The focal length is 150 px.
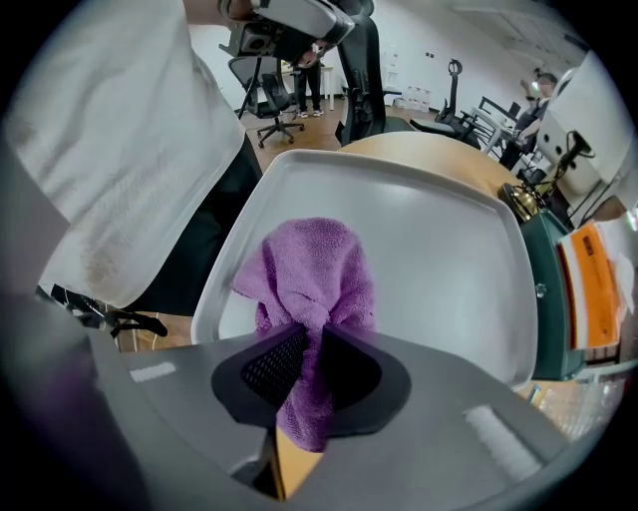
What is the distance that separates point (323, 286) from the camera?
0.11 m

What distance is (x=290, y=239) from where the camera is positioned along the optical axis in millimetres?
109

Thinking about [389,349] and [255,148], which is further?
[255,148]

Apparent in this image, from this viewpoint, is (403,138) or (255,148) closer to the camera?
(403,138)

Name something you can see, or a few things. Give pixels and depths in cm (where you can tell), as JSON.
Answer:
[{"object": "cloth", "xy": [308, 268], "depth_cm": 10.7}, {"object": "tray", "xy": [439, 239]}]

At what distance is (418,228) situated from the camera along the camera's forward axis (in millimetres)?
137

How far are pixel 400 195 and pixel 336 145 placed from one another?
1680 mm

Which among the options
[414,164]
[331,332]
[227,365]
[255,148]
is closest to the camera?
[227,365]

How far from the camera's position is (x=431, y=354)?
0.05m

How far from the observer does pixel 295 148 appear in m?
1.47

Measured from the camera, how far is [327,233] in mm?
108

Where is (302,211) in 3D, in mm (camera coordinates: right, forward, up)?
(-17, 157, 43)

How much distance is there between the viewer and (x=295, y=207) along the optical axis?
16.0 cm

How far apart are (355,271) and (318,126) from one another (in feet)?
7.38

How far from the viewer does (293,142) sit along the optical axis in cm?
152.1

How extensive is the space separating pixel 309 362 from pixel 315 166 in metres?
0.21

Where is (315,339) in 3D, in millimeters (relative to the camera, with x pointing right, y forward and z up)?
(-2, 96, -61)

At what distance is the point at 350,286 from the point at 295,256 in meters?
0.05
